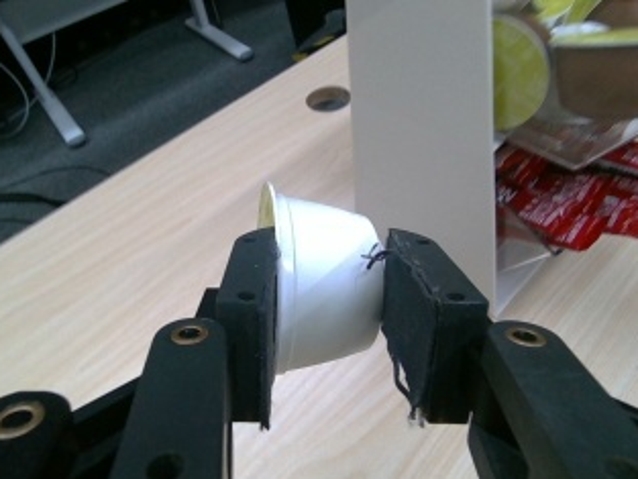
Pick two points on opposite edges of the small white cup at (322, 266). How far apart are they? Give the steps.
True size ≈ 4.0 cm
Edges: (316, 205), (333, 359)
Size in pixels = √((333 - 316)² + (359 - 205)²) = 155 px
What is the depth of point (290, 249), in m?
0.099
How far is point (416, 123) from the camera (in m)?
0.245
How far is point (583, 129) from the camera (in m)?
0.191
